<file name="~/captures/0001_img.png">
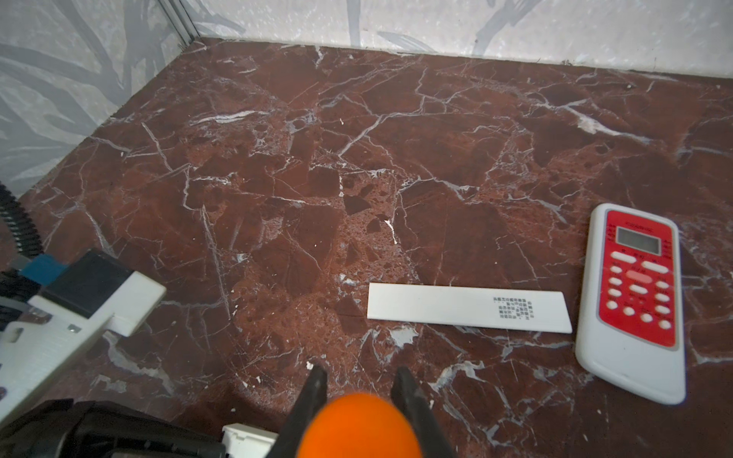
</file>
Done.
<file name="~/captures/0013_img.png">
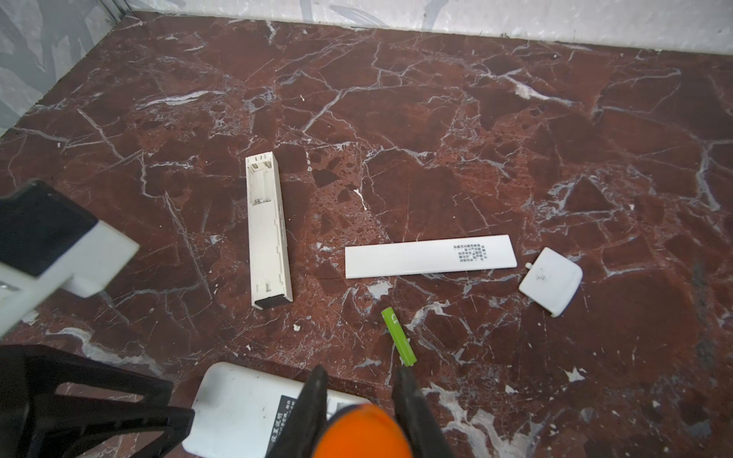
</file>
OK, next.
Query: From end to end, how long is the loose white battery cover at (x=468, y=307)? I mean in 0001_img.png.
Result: Around 15.2 cm
